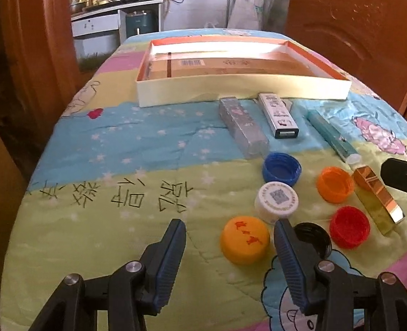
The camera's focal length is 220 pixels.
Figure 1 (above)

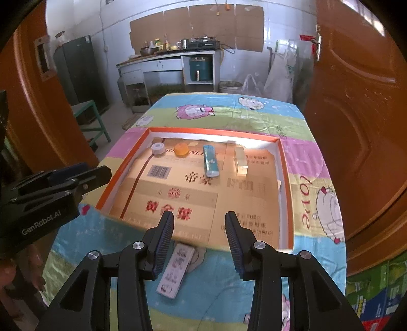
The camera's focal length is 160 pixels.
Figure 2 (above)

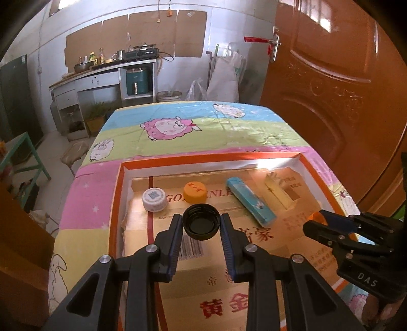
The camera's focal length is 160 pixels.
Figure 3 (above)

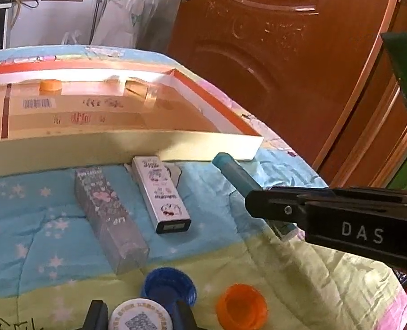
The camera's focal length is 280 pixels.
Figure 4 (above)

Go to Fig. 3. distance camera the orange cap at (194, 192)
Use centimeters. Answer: I'd say 18.8 centimetres.
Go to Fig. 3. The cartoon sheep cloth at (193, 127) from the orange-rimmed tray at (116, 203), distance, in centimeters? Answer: They're about 24.0 centimetres apart.
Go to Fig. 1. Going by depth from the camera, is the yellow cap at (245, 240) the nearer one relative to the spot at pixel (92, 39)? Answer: yep
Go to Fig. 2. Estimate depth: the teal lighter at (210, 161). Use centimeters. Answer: Roughly 28.0 centimetres from the viewpoint.
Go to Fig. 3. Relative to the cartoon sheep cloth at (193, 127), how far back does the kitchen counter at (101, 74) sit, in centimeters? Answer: by 62.6 centimetres
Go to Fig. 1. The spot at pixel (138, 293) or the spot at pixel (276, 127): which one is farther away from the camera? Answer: The spot at pixel (276, 127) lies farther out.
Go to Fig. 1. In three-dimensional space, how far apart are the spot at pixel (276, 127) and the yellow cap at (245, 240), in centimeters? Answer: Approximately 12.3 centimetres.
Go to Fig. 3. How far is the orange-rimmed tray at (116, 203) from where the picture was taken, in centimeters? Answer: About 15.2 centimetres from the camera.
